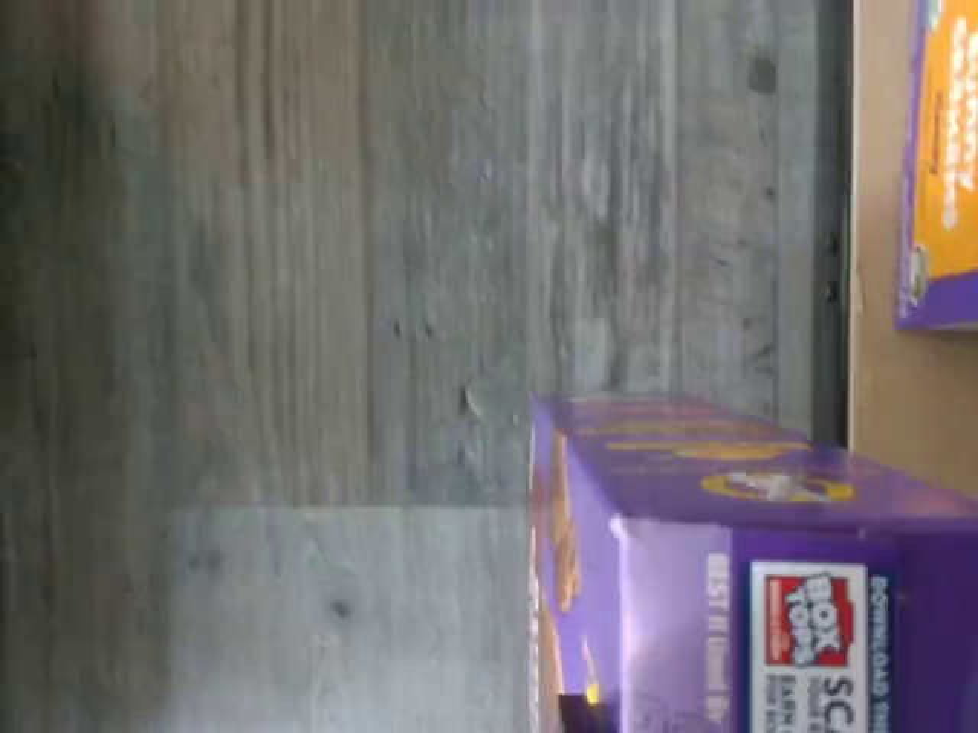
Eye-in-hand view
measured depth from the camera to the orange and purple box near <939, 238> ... 13 inches.
